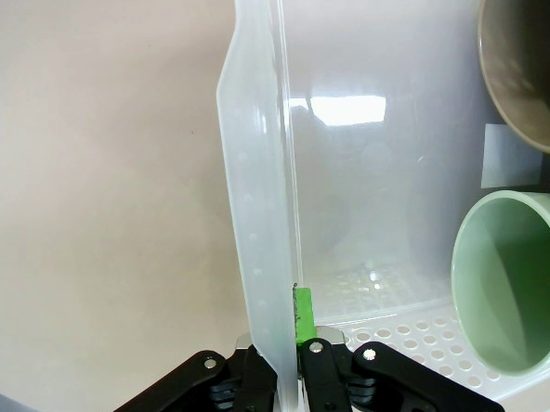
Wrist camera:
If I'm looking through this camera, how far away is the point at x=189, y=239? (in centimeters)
19.5cm

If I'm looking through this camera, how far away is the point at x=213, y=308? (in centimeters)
21.0cm

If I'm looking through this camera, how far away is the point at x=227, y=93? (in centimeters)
7.6cm

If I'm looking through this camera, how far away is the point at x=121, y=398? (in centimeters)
25.4cm

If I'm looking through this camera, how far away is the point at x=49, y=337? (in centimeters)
23.6cm

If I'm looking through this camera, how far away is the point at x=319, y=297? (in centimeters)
21.5cm

